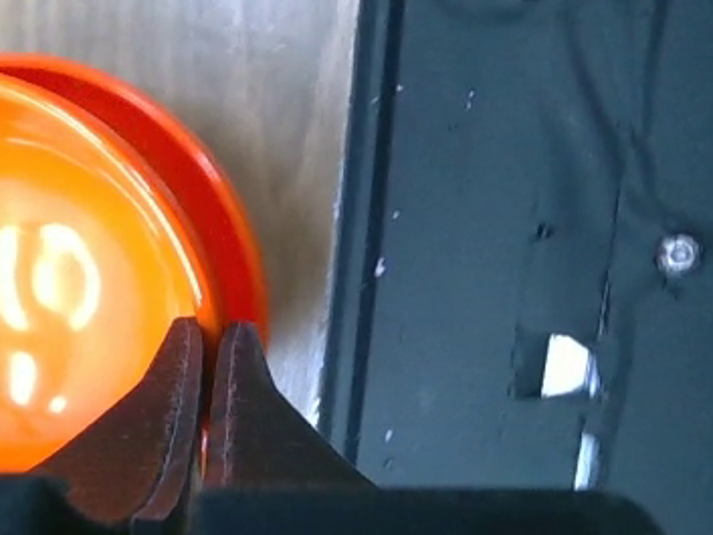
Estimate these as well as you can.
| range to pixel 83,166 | 157 millimetres |
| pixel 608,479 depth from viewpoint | 226 millimetres |
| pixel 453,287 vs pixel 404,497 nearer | pixel 404,497 |
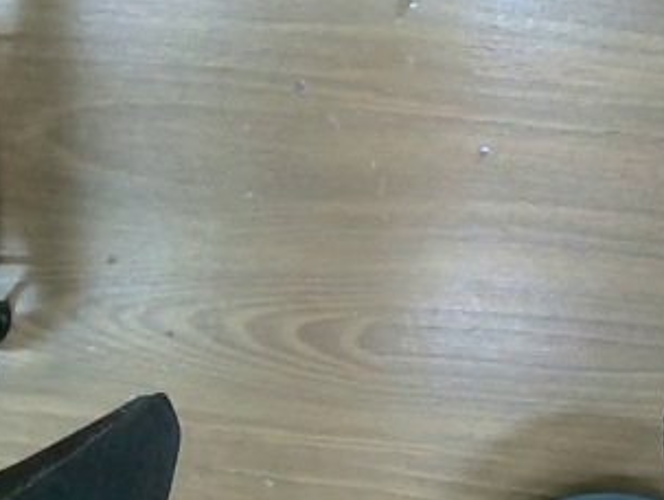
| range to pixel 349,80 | 317 millimetres |
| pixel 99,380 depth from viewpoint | 354 millimetres |
